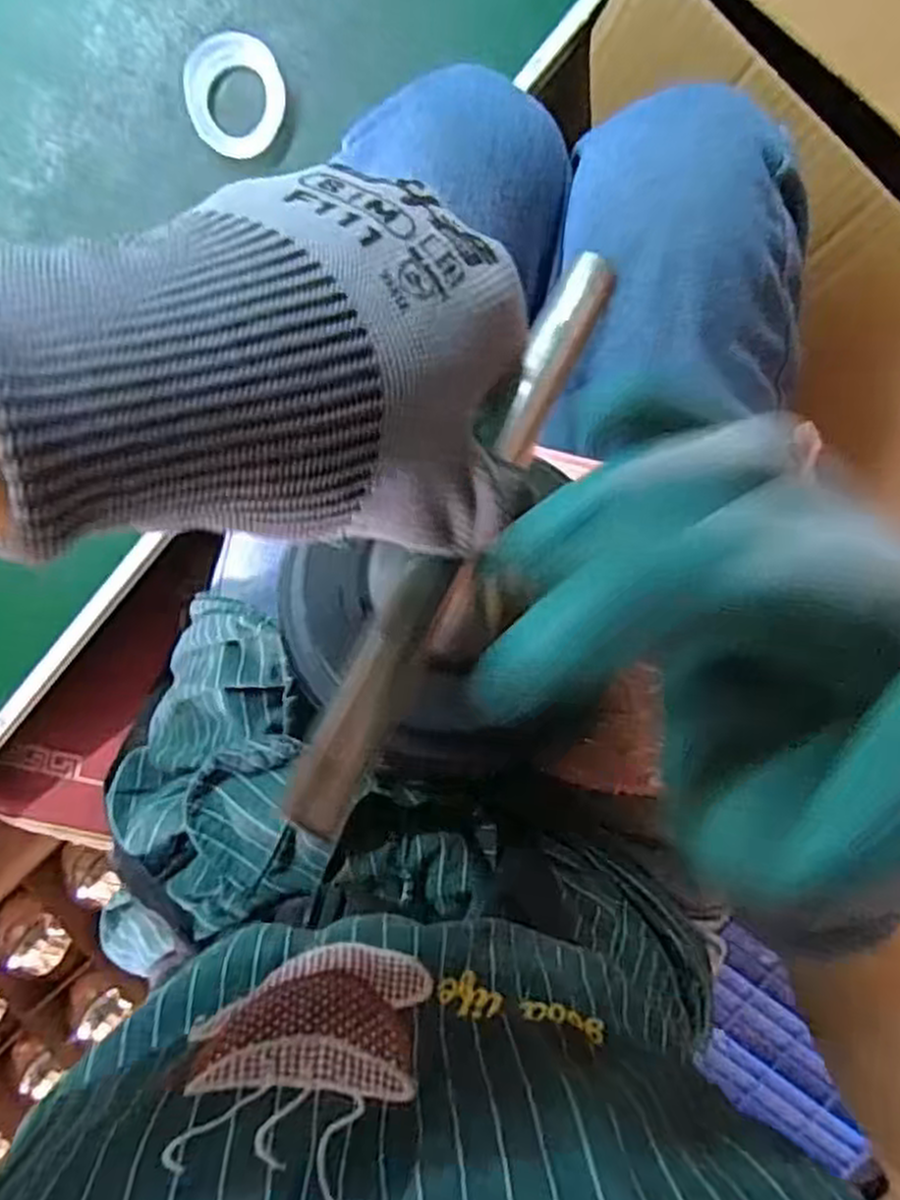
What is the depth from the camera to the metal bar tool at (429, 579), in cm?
22.4
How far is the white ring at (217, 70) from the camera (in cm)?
44.4
